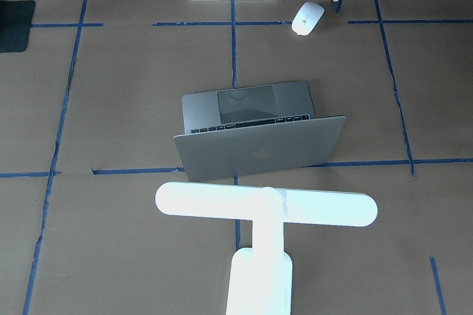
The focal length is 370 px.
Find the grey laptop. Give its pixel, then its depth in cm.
(231, 133), 64.8 cm
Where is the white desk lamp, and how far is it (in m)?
(260, 280), 0.423 m
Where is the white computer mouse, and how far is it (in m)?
(307, 17), 0.986 m
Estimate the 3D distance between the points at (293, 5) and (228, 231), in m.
0.62
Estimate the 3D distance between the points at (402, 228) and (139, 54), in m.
0.74
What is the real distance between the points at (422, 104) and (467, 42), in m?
0.25
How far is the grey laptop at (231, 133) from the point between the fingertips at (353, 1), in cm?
33.5
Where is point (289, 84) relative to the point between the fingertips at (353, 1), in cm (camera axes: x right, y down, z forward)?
-10.2, 13.2, 22.0
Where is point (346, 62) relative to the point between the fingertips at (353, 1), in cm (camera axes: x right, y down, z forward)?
4.7, 6.9, 26.6
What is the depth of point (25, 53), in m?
0.93
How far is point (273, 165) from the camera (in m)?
0.83
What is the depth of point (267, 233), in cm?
43.8
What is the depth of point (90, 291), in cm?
72.4
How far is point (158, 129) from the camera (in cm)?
86.4
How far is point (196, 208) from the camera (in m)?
0.46
